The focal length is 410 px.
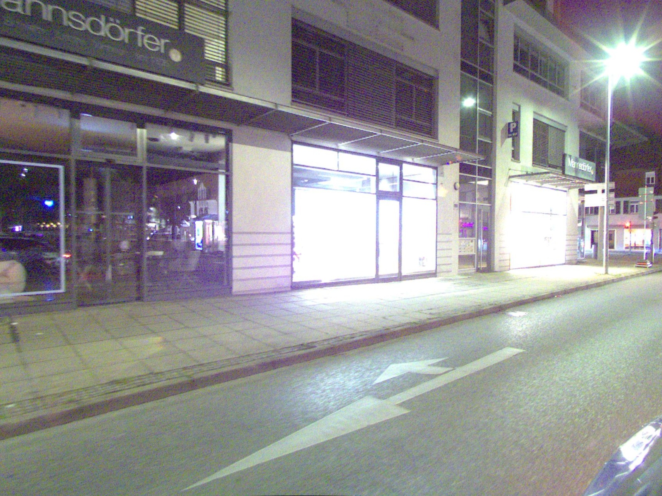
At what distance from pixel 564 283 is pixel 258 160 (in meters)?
9.61

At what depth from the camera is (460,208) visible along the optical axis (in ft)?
58.2

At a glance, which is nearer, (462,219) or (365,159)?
(365,159)

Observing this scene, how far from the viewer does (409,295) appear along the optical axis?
9576 mm

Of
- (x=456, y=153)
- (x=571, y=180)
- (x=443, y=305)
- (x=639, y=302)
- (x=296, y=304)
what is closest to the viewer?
(x=296, y=304)

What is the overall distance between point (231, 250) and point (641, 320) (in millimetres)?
7873

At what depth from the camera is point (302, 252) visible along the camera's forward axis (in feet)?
34.5

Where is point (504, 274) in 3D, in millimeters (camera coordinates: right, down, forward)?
(5962, 884, 14617)

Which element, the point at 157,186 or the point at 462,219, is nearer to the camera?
the point at 157,186

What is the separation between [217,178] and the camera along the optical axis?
37.2 ft

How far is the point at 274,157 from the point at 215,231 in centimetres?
264

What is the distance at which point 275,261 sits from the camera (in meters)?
9.53

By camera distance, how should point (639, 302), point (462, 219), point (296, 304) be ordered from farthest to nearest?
point (462, 219) > point (639, 302) > point (296, 304)

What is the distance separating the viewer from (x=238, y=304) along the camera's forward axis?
25.2ft

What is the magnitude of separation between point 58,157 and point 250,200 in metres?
3.75

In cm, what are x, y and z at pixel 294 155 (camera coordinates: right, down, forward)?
(-108, -259, 1186)

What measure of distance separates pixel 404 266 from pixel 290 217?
4.95 metres

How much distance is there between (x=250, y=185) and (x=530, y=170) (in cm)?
1401

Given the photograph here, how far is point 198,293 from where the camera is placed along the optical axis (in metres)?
8.28

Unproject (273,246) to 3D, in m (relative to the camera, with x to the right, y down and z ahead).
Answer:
(-1.35, -0.03, 9.48)

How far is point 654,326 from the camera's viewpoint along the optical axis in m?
7.32

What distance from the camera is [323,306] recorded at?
7.94 m
